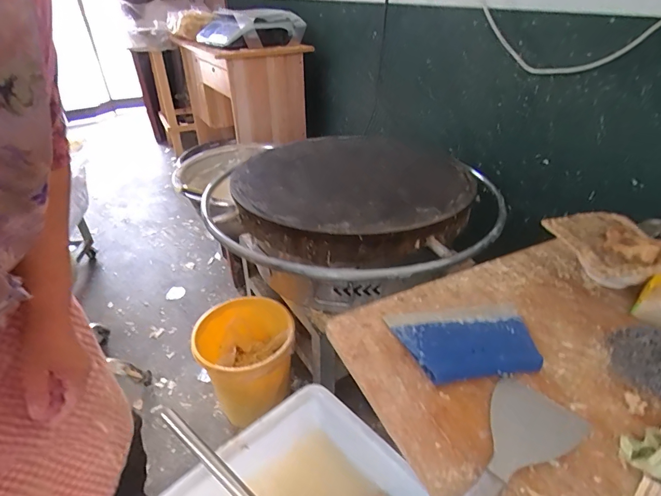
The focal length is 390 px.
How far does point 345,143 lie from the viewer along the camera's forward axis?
115.4cm

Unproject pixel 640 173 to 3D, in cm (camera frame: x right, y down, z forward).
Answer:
(68.6, -16.5, 86.3)

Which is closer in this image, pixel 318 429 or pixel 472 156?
pixel 318 429

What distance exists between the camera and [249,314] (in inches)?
40.95

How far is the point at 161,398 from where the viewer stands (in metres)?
1.093

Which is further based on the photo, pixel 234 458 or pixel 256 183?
pixel 256 183

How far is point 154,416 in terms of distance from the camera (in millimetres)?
1046

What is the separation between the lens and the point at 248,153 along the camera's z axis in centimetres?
159.5

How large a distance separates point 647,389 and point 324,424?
0.419m

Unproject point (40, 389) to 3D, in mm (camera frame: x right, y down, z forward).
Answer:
(-314, 153, 422)

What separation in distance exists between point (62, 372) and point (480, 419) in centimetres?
46.2

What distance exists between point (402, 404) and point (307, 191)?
1.807 feet

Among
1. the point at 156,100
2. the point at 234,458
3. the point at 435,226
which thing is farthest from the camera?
the point at 156,100

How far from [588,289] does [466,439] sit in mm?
346

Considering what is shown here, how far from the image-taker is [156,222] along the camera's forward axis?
75.04 inches

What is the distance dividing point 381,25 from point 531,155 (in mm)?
868

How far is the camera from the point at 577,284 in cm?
60.9

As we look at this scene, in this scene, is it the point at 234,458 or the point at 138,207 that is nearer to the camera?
the point at 234,458

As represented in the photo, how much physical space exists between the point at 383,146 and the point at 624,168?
0.572 meters

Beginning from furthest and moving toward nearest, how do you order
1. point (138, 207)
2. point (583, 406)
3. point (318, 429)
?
1. point (138, 207)
2. point (318, 429)
3. point (583, 406)

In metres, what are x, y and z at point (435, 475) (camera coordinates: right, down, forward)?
(0.103, 0.223, 0.382)

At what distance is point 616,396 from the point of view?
17.42 inches

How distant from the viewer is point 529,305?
57.3 cm
